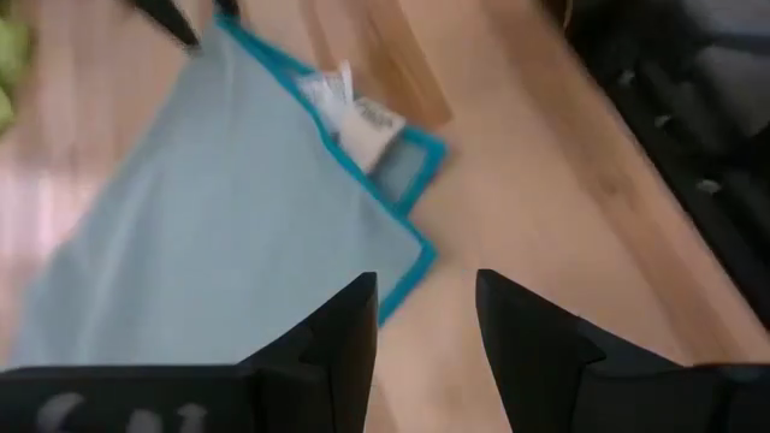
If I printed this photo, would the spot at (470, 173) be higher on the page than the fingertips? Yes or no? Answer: Yes
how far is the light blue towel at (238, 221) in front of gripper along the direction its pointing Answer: About 10.4 centimetres
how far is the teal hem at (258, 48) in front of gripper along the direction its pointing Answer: About 16.5 centimetres
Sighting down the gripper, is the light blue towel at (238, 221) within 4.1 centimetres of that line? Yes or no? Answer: No
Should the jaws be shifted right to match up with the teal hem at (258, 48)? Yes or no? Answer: No
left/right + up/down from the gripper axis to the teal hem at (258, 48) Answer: 9.2 centimetres to the left; 7.3 centimetres up
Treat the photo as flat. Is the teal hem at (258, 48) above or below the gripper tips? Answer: Above
